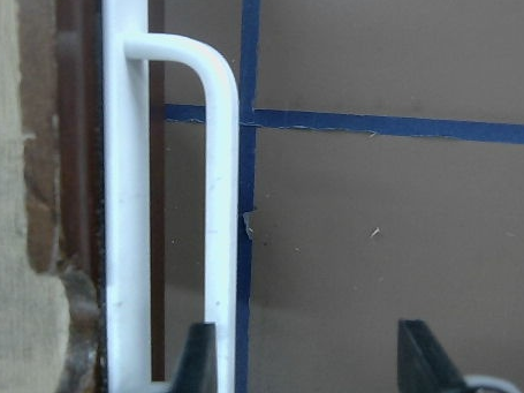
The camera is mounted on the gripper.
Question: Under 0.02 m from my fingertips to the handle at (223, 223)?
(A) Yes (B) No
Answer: B

